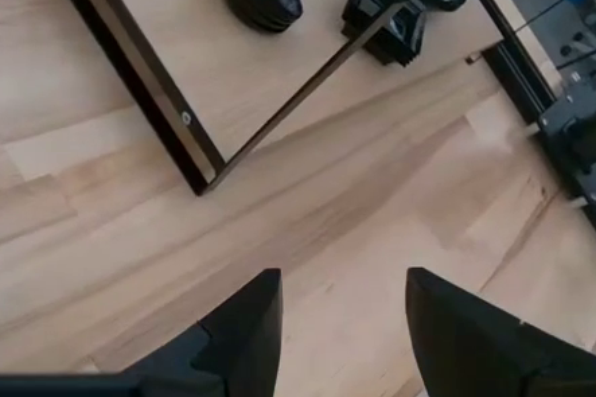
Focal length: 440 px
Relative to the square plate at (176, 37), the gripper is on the right.
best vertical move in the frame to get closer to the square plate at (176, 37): up
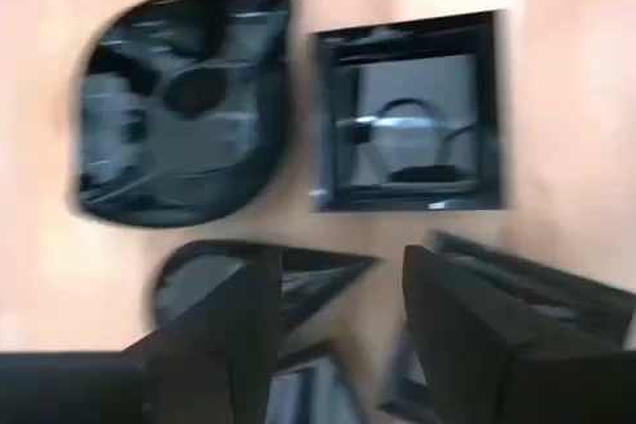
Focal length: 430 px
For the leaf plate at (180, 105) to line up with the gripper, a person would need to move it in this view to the right.
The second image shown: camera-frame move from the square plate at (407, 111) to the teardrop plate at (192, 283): 0.08 m to the left, 0.06 m down and 0.02 m forward
